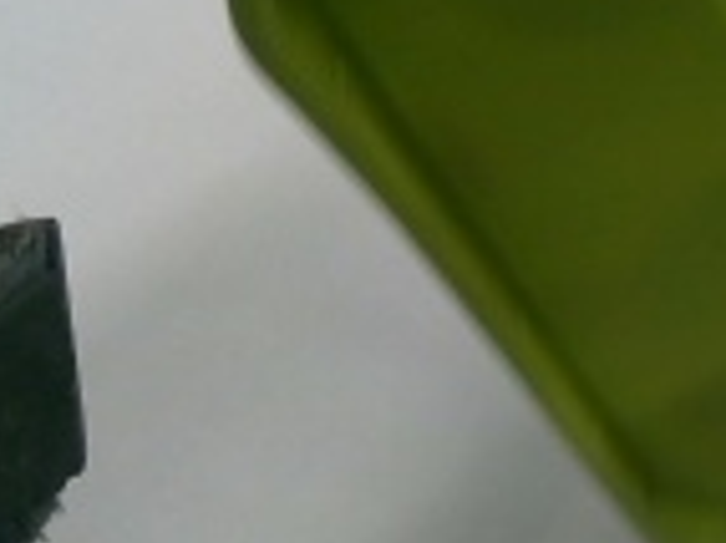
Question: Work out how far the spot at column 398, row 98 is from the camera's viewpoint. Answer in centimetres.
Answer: 11.0 cm

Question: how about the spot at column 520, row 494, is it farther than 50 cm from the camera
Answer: No

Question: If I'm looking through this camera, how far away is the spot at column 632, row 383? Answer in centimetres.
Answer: 14.4 cm

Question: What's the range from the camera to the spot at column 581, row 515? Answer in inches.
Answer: 8.2 in

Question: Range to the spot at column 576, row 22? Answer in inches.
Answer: 4.1 in

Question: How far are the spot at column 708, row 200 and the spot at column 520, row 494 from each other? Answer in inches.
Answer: 4.1 in

